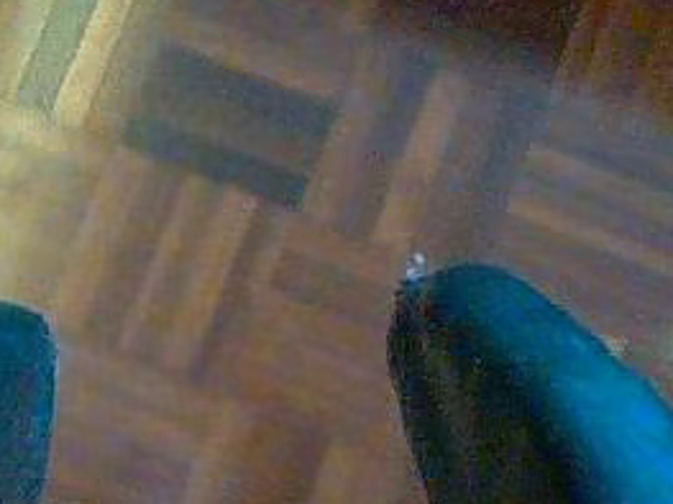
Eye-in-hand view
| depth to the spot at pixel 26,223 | 25.7 inches |
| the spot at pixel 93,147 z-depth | 26.0 inches |
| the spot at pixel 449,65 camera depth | 27.4 inches |
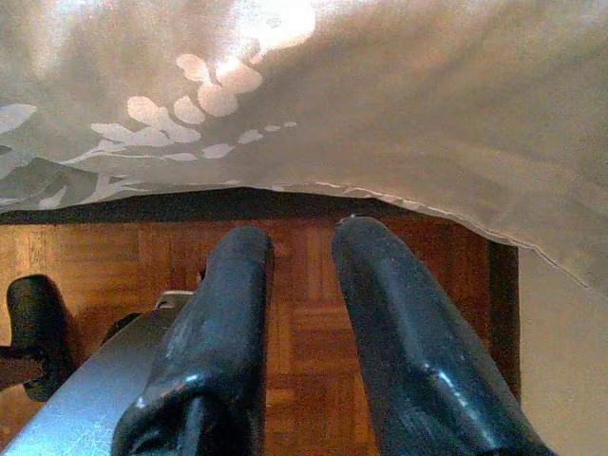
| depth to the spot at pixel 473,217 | 12.4 inches |
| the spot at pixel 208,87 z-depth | 7.1 inches |
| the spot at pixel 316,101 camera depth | 7.8 inches |
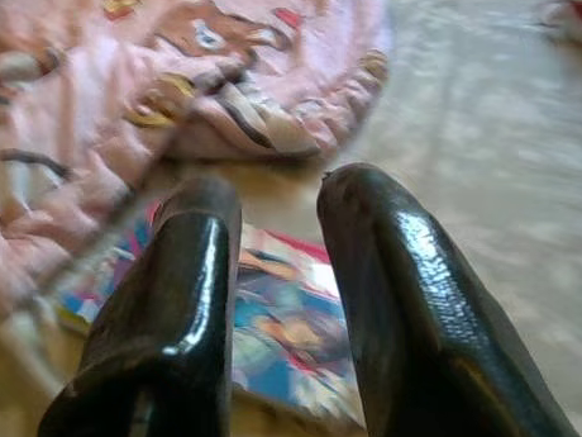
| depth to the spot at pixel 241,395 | 12.3 inches |
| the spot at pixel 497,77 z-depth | 28.2 inches |
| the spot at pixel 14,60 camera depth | 18.3 inches |
